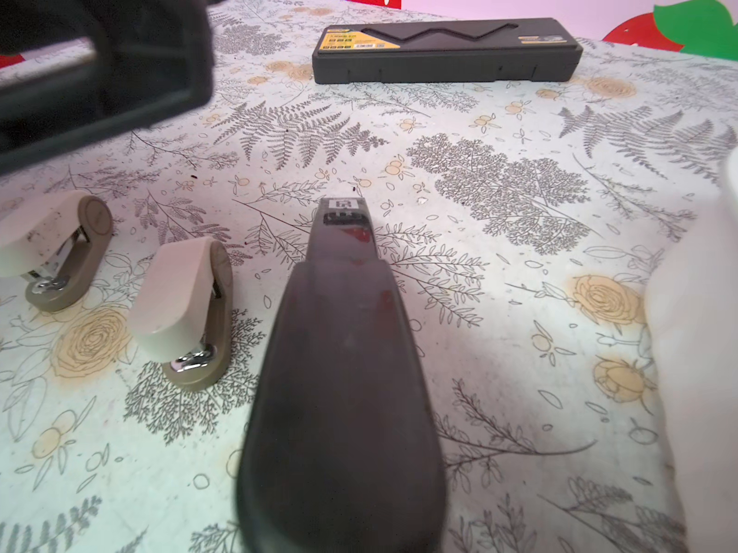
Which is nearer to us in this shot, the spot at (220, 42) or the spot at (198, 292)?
the spot at (198, 292)
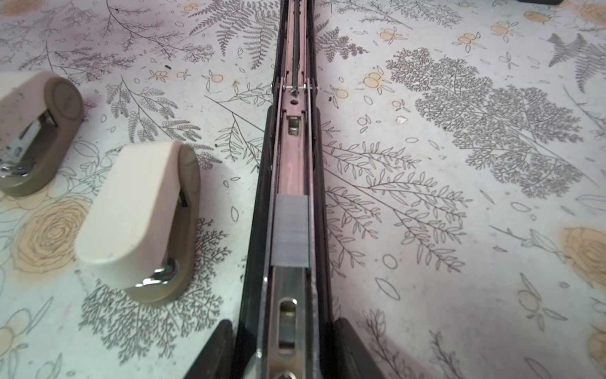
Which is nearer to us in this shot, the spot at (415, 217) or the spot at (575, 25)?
the spot at (415, 217)
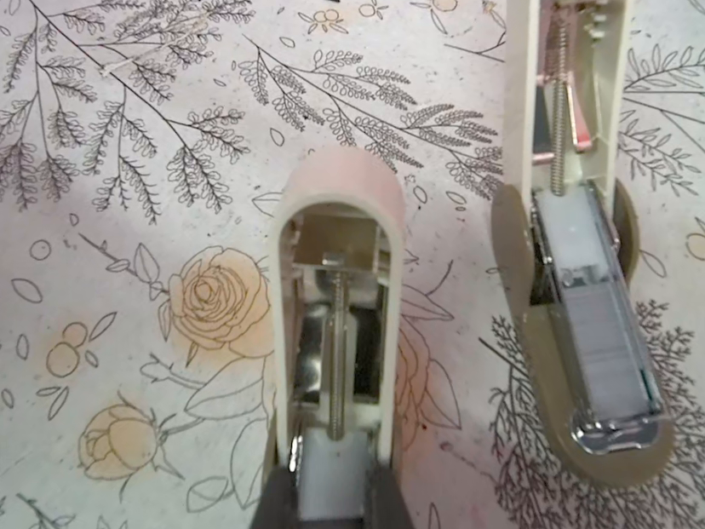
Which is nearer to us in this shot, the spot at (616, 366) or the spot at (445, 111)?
the spot at (616, 366)
